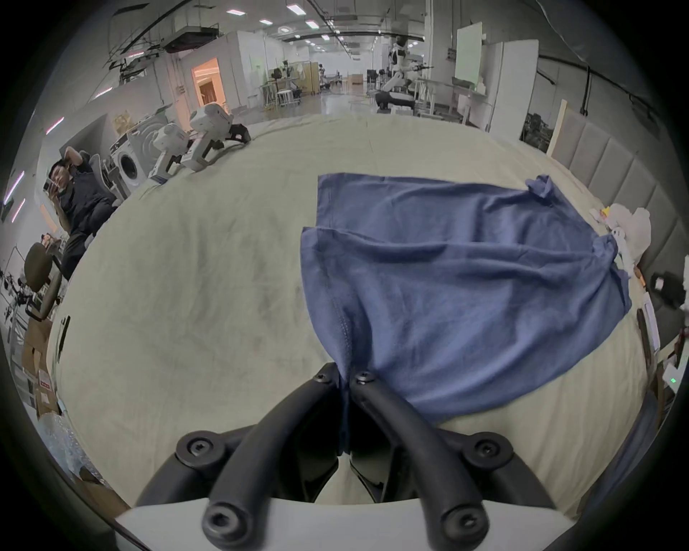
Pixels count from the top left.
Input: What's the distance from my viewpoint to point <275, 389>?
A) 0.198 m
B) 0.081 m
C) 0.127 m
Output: C)
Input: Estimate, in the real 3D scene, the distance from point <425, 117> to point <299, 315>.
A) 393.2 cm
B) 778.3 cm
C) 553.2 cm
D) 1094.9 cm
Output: A)
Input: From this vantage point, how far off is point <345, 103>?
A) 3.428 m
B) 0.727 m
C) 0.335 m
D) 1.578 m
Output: A)
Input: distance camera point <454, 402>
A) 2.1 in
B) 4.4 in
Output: B)
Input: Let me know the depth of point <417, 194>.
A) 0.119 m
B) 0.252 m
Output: B)
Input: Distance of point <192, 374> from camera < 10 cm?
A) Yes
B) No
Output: B)
